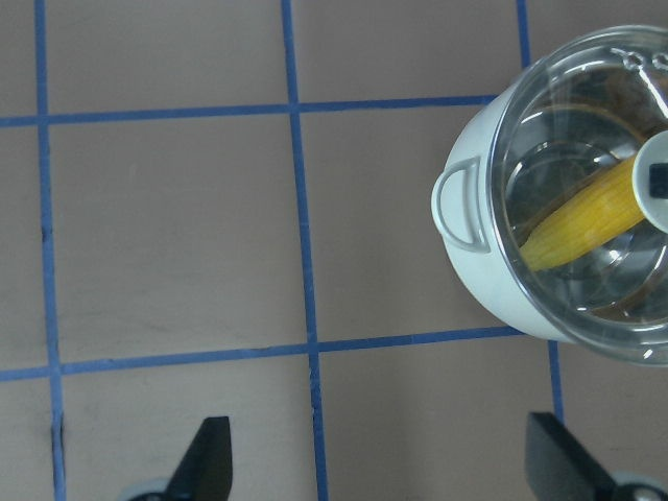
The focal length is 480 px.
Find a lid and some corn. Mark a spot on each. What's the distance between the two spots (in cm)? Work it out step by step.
Lid: at (588, 109), depth ≈ 41.9 cm
Corn: at (603, 209), depth ≈ 39.5 cm
Difference across the image ≈ 8.9 cm
Depth difference = 41.9 − 39.5 = 2.4 cm
Total distance = √(difference across the image² + depth difference²) = √(8.9² + 2.4²) = 9.2 cm
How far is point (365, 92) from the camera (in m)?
0.483
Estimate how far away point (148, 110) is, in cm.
46.6
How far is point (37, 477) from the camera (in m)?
0.438
